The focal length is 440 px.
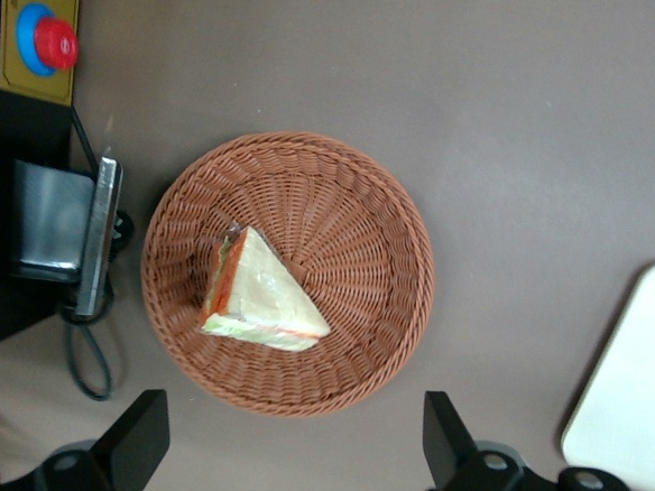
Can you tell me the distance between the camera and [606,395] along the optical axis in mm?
497

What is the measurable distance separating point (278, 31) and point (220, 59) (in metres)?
0.066

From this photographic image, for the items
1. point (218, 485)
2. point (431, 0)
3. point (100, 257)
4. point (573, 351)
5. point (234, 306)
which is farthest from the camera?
point (218, 485)

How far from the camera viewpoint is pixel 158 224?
0.428m

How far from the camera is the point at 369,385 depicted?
0.447 m

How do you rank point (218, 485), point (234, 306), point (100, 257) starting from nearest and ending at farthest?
point (234, 306) < point (100, 257) < point (218, 485)

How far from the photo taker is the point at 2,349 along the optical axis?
510 millimetres

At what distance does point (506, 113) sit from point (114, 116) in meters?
0.412

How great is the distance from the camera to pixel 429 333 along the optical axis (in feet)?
1.627

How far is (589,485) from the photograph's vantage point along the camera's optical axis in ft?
0.297

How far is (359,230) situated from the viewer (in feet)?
1.514

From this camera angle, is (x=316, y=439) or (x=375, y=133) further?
(x=316, y=439)

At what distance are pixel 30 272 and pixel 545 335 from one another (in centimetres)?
55.0

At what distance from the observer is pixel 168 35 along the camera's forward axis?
17.73 inches

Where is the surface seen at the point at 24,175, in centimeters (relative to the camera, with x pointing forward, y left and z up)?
(40.0, 27.8, 6.4)

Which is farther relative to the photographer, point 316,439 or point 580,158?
point 316,439

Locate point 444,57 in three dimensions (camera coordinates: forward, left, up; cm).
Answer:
(44.7, -12.0, 19.2)

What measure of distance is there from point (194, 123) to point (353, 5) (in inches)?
7.99

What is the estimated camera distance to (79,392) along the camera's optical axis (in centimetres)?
51.8

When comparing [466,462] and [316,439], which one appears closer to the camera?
[466,462]

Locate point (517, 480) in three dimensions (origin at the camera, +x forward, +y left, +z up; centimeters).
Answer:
(9.6, -4.3, -5.3)

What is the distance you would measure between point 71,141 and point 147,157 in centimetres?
8.0

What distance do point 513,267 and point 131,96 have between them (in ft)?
1.477
